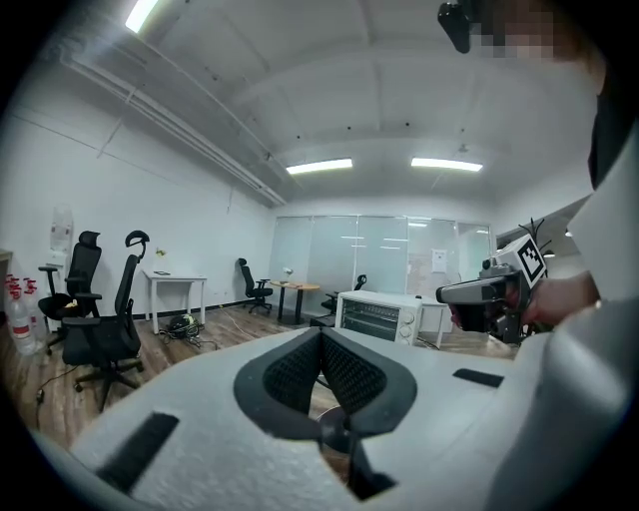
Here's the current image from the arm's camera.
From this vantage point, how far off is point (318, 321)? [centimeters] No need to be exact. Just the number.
88
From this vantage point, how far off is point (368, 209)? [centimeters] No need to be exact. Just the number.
325
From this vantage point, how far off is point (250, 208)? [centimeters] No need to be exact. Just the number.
336
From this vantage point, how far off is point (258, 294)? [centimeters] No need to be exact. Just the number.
311
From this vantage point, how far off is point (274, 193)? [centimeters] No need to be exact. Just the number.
333
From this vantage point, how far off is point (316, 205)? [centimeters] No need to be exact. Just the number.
369
